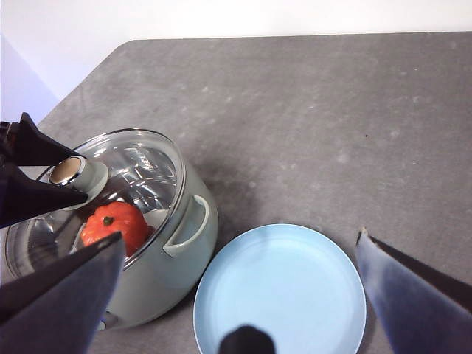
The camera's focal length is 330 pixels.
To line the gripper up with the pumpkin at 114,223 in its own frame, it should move 16 cm to the left and 13 cm down.
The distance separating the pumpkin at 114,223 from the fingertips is 32 cm.
